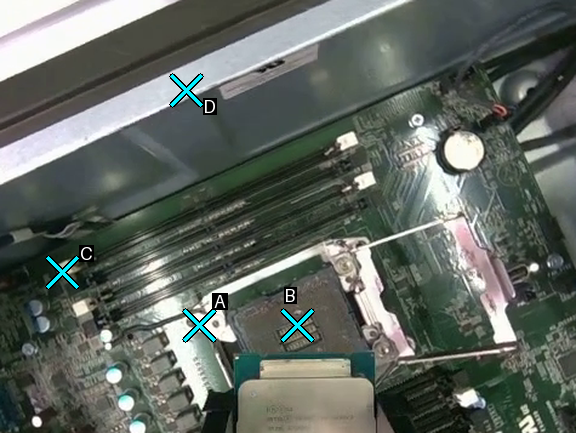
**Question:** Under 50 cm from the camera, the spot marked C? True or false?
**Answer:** true

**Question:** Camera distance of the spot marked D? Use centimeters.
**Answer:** approximately 9.7 cm

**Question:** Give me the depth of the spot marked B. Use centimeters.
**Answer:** approximately 24.1 cm

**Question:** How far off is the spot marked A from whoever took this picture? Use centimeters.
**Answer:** approximately 24.2 cm

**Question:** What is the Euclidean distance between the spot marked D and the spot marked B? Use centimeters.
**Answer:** approximately 16.7 cm

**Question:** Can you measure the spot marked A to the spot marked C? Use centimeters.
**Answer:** approximately 7.1 cm

